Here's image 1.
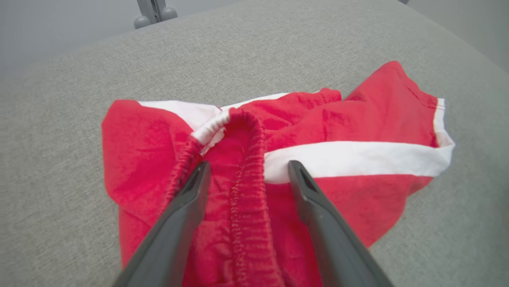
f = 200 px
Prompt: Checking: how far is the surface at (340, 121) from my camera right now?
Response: 12.9 cm.

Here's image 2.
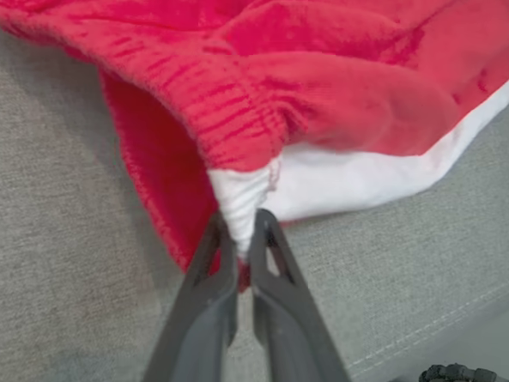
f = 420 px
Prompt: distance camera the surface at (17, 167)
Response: 13.6 cm.

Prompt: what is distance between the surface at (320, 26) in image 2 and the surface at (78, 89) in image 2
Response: 9.2 cm.

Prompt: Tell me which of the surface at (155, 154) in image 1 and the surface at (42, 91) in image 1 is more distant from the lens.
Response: The surface at (42, 91) in image 1.

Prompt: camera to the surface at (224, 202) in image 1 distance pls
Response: 10.4 cm.

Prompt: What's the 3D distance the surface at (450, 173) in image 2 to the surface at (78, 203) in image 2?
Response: 17.8 cm.

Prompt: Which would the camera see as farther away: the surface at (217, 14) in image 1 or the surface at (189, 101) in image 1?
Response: The surface at (217, 14) in image 1.

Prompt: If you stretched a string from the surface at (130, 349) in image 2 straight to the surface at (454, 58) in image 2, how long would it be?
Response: 17.8 cm.

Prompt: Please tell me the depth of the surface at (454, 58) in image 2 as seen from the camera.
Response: 18.9 cm.

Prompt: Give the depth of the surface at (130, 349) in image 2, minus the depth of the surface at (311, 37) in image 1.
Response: -11.6 cm.

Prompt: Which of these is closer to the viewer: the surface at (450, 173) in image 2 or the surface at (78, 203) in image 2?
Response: The surface at (78, 203) in image 2.

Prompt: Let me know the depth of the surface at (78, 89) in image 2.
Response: 15.0 cm.

